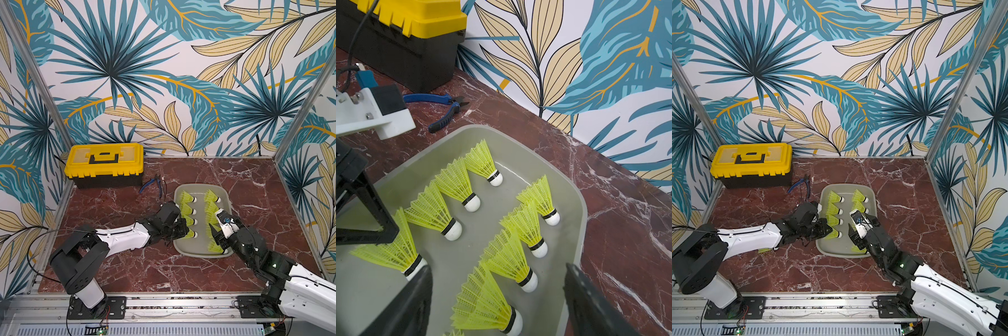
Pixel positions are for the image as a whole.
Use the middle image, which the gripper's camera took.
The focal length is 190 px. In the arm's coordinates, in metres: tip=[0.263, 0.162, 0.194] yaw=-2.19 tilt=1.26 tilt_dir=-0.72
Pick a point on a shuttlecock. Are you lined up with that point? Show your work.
Shuttlecock: pixel (396, 250)
Going straight down, the gripper lands at: (455, 324)
Offset right in the image ~ -0.079 m
Offset up in the image ~ 0.058 m
Image right, in the arm's axes = (cos(yaw), sin(yaw)) = (cos(-2.19), sin(-2.19)) = (-0.580, -0.814)
Image up, in the arm's axes = (-sin(yaw), cos(yaw)) = (0.814, -0.580)
Move = offset right * image right + offset up * image up = -0.079 * (-0.580, -0.814) + 0.058 * (0.814, -0.580) = (0.093, 0.031) m
Goal = tip + move = (0.263, 0.162) + (0.093, 0.031) = (0.356, 0.193) m
Distance to move = sqrt(0.093**2 + 0.031**2) = 0.098 m
Lined up (within 0.02 m)? 0.098 >= 0.02, so no
